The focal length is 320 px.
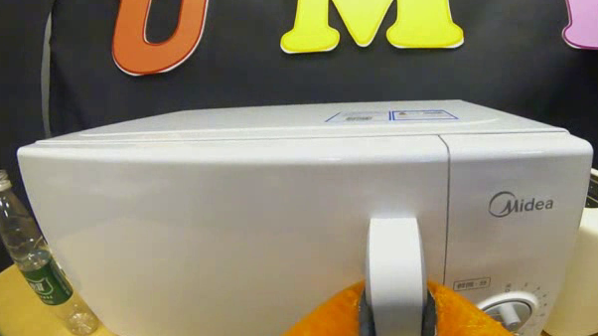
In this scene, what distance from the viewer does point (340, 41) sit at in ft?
1.708

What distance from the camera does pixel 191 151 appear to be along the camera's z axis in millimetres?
133

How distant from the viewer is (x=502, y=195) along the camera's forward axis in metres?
0.103

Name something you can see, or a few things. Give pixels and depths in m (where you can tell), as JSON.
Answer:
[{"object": "white microwave", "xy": [237, 230], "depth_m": 0.135}, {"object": "plastic bottle", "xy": [35, 257]}, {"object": "control panel", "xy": [517, 230], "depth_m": 0.106}]

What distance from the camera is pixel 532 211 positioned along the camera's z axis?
0.335ft

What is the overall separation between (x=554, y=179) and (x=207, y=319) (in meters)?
0.197

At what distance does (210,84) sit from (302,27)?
21.2cm

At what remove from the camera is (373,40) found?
1.661 feet

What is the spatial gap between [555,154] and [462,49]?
0.475 meters

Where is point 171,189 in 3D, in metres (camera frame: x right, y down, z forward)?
(-0.060, 0.012, 0.138)

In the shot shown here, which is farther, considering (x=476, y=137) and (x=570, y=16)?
(x=570, y=16)

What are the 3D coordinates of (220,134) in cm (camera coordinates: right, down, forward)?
(-4.0, -1.8, 15.5)

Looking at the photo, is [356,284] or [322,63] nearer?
[356,284]

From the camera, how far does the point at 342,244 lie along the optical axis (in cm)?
12.5

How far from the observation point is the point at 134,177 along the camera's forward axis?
14.3 centimetres

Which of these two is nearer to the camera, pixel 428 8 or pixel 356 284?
pixel 356 284

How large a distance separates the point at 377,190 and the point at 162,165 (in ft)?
0.311

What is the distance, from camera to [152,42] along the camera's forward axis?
1.946 ft
